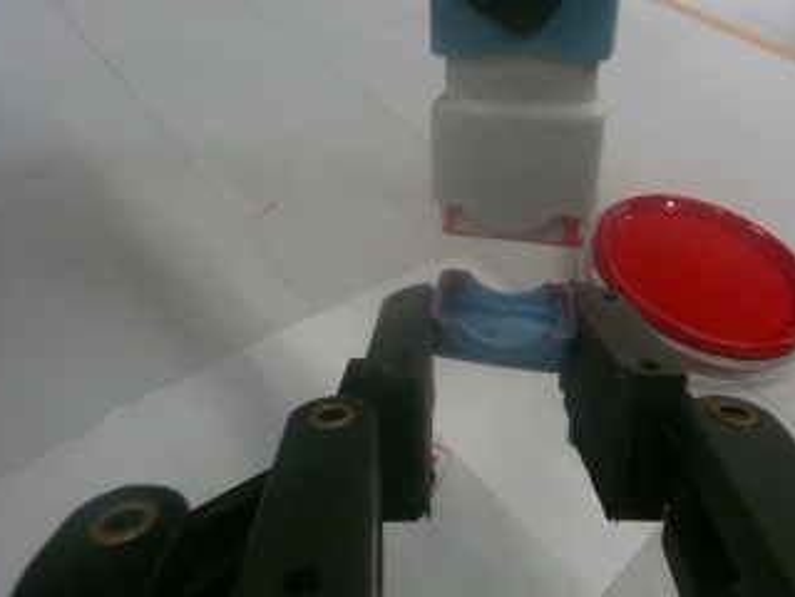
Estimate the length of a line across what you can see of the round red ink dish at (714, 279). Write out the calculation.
True size ≈ 7.6 cm
Opposite edges: (620, 203), (794, 362)
Size in the image = √((794 - 620)² + (362 - 203)²) = 236 px
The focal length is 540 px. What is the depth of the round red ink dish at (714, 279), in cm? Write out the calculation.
Distance from the camera = focal length × true size / size in the image = 540 × 7.6 / 236 = 17.4 cm
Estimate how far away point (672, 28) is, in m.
0.382
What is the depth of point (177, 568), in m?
0.054
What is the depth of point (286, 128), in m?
0.229
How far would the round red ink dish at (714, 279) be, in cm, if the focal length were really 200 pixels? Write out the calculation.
Distance from the camera = focal length × true size / size in the image = 200 × 7.6 / 236 = 6.4 cm
